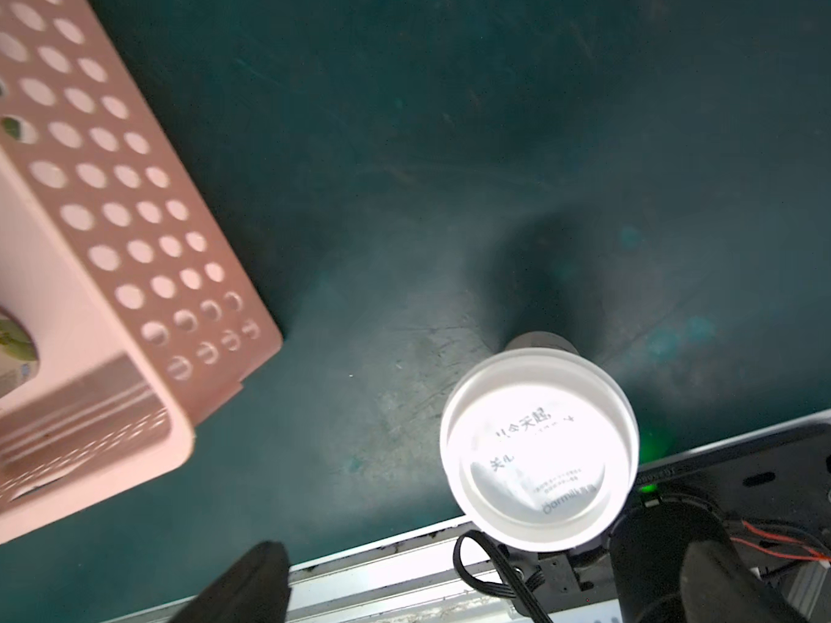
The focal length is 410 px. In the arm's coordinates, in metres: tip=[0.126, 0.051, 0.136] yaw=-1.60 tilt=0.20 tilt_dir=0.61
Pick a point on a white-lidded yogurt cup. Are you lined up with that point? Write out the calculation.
White-lidded yogurt cup: at (541, 444)
Spot straight below the gripper: (498, 445)
Gap right in the picture ≈ 0.015 m
Gap up in the picture ≈ 0.003 m
Picture right, in the arm's axes = (cos(yaw), sin(yaw)) = (cos(-1.60), sin(-1.60)) = (-0.029, -1.000)
Picture up, in the arm's axes = (-sin(yaw), cos(yaw)) = (1.000, -0.029)
Move = gap right × picture right + gap up × picture up = 0.015 × (-0.029, -1.000) + 0.003 × (1.000, -0.029) = (0.003, -0.015) m
New position = tip + move = (0.126, 0.051) + (0.003, -0.015) = (0.129, 0.036) m
Length of the move = √(0.003² + (-0.015)²) = 0.015 m
Lined up (within 0.02 m)? 0.015 < 0.02, so yes
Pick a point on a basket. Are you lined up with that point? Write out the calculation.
Basket: at (76, 232)
Spot straight below the gripper: (498, 445)
Gap right in the picture ≈ -0.141 m
Gap up in the picture ≈ 0.065 m
Picture right, in the arm's axes = (cos(yaw), sin(yaw)) = (cos(-1.60), sin(-1.60)) = (-0.029, -1.000)
Picture up, in the arm's axes = (-sin(yaw), cos(yaw)) = (1.000, -0.029)
Move = gap right × picture right + gap up × picture up = -0.141 × (-0.029, -1.000) + 0.065 × (1.000, -0.029) = (0.069, 0.139) m
New position = tip + move = (0.126, 0.051) + (0.069, 0.139) = (0.195, 0.190) m
Length of the move = √(0.069² + 0.139²) = 0.155 m
Lined up (within 0.02 m)? 0.155 ≥ 0.02, so no
